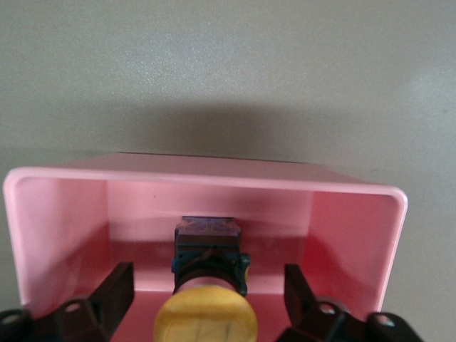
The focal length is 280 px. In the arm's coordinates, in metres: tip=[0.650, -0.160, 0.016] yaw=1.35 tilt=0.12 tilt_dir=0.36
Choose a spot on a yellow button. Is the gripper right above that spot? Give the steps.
Yellow button: at (206, 320)
Where the gripper would land: (211, 256)
Gap right in the image ~ -0.001 m
Gap up in the image ~ 0.020 m, ignoring height (the point only appears below the landing spot because of the viewpoint)
Image right, in the arm's axes = (cos(yaw), sin(yaw)) = (cos(1.35), sin(1.35)) = (0.219, 0.976)
Image up, in the arm's axes = (-sin(yaw), cos(yaw)) = (-0.976, 0.219)
Move = gap right * image right + gap up * image up = -0.001 * (0.219, 0.976) + 0.020 * (-0.976, 0.219) = (-0.020, 0.003) m
Target = tip + move = (0.650, -0.160) + (-0.020, 0.003) = (0.630, -0.157) m
Distance to move = sqrt((-0.020)**2 + 0.003**2) = 0.02022 m
Lined up (within 0.02 m)? 0.02022 >= 0.02, so no
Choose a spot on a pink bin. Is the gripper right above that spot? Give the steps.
Pink bin: at (214, 178)
Where the gripper would land: (211, 256)
Gap right in the image ~ 0.003 m
Gap up in the image ~ 0.069 m
Image right, in the arm's axes = (cos(yaw), sin(yaw)) = (cos(1.35), sin(1.35)) = (0.219, 0.976)
Image up, in the arm's axes = (-sin(yaw), cos(yaw)) = (-0.976, 0.219)
Move = gap right * image right + gap up * image up = 0.003 * (0.219, 0.976) + 0.069 * (-0.976, 0.219) = (-0.067, 0.018) m
Target = tip + move = (0.650, -0.160) + (-0.067, 0.018) = (0.583, -0.142) m
Distance to move = sqrt((-0.067)**2 + 0.018**2) = 0.069 m
Lined up (within 0.02 m)? 0.069 >= 0.02, so no
